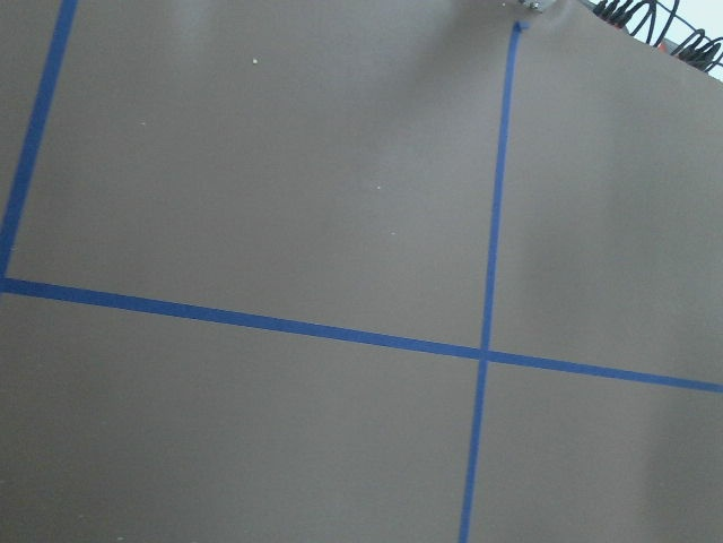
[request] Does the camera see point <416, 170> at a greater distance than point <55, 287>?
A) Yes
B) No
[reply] A
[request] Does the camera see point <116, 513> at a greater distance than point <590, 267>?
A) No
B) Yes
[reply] A
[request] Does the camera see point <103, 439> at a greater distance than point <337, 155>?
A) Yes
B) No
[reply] B
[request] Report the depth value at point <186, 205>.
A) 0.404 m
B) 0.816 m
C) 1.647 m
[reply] A
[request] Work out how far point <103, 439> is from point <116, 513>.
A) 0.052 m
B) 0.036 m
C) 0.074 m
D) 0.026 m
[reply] A
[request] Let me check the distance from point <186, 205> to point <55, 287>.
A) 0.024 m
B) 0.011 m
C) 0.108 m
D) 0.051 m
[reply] C
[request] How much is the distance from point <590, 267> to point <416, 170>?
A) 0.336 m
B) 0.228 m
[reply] B
